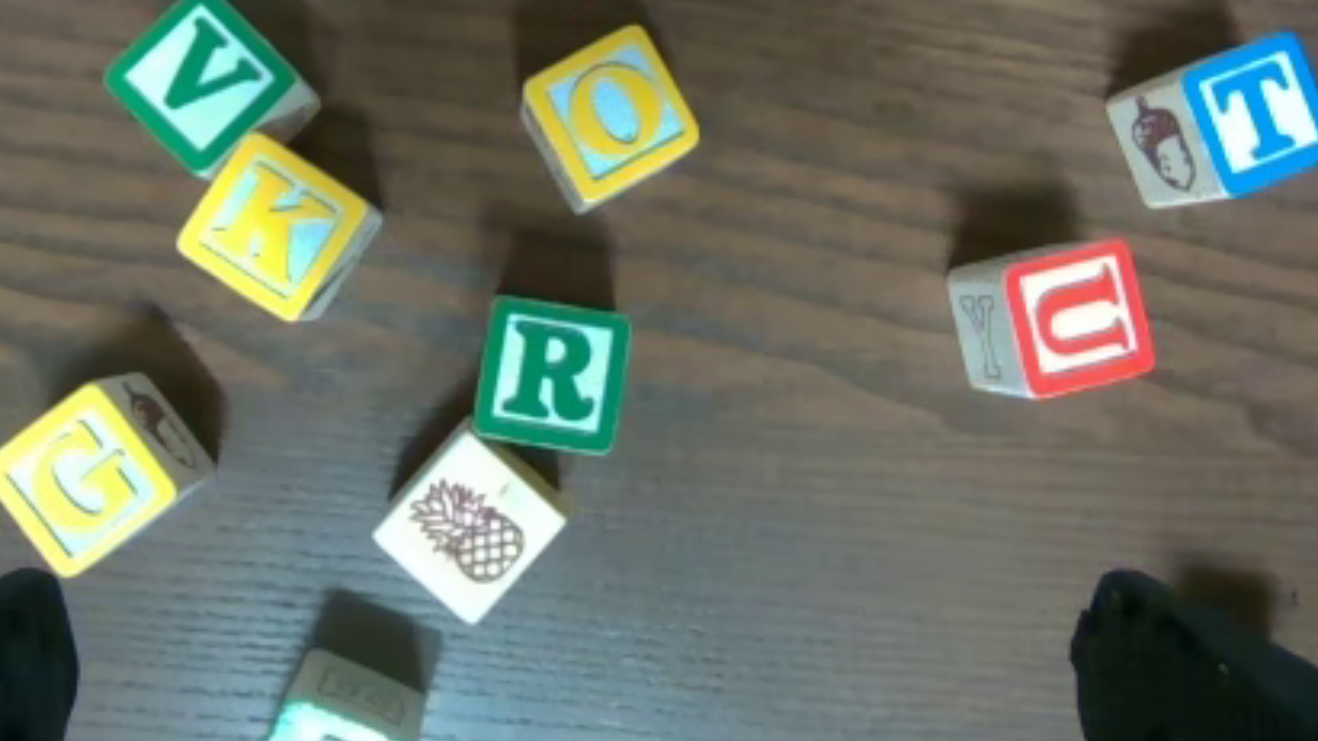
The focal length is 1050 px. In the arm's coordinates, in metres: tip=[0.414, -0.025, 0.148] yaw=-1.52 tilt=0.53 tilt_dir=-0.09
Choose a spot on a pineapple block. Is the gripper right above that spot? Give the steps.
Pineapple block: at (476, 518)
Where the gripper would land: (513, 464)
Error right in the picture ≈ -0.008 m
Error up in the picture ≈ -0.012 m
Picture right, in the arm's axes = (cos(yaw), sin(yaw)) = (cos(-1.52), sin(-1.52)) = (0.051, -0.999)
Picture up, in the arm's axes = (-sin(yaw), cos(yaw)) = (0.999, 0.051)
Move = error right * picture right + error up * picture up = -0.008 * (0.051, -0.999) + (-0.012) * (0.999, 0.051) = (-0.012, 0.007) m
Target = tip + move = (0.414, -0.025) + (-0.012, 0.007) = (0.402, -0.018) m
Length of the move = sqrt((-0.012)^2 + 0.007^2) = 0.014 m
Lined up (within 0.02 m)? 0.014 < 0.02, so yes
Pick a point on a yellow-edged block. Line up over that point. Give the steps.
Yellow-edged block: at (610, 123)
Where the gripper would land: (513, 464)
Error right in the picture ≈ 0.020 m
Error up in the picture ≈ 0.072 m
Picture right, in the arm's axes = (cos(yaw), sin(yaw)) = (cos(-1.52), sin(-1.52)) = (0.051, -0.999)
Picture up, in the arm's axes = (-sin(yaw), cos(yaw)) = (0.999, 0.051)
Move = error right * picture right + error up * picture up = 0.020 * (0.051, -0.999) + 0.072 * (0.999, 0.051) = (0.073, -0.016) m
Target = tip + move = (0.414, -0.025) + (0.073, -0.016) = (0.487, -0.041) m
Length of the move = sqrt(0.073^2 + (-0.016)^2) = 0.075 m
Already lined up (within 0.02 m)? 0.075 >= 0.02, so no
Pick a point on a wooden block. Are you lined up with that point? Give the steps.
Wooden block: at (104, 460)
Where the gripper would land: (513, 464)
Error right in the picture ≈ -0.085 m
Error up in the picture ≈ 0.000 m
Picture right, in the arm's axes = (cos(yaw), sin(yaw)) = (cos(-1.52), sin(-1.52)) = (0.051, -0.999)
Picture up, in the arm's axes = (-sin(yaw), cos(yaw)) = (0.999, 0.051)
Move = error right * picture right + error up * picture up = -0.085 * (0.051, -0.999) + 0.000 * (0.999, 0.051) = (-0.004, 0.085) m
Target = tip + move = (0.414, -0.025) + (-0.004, 0.085) = (0.410, 0.060) m
Length of the move = sqrt((-0.004)^2 + 0.085^2) = 0.085 m
Lined up (within 0.02 m)? 0.085 >= 0.02, so no
